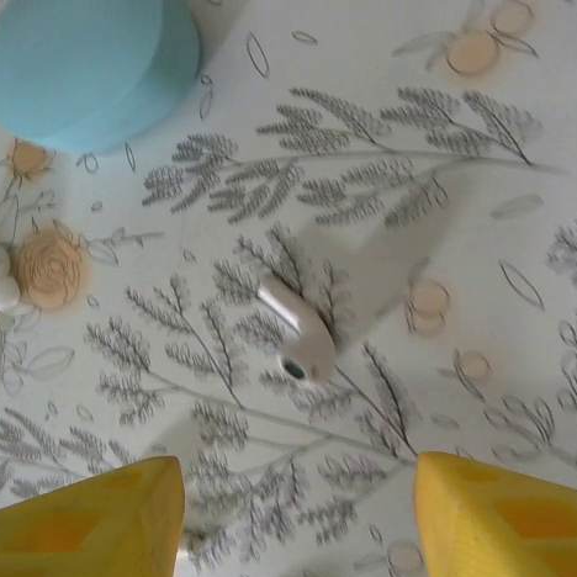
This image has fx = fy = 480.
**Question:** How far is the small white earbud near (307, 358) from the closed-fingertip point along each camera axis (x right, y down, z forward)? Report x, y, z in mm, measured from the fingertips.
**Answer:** (3, -19, 36)

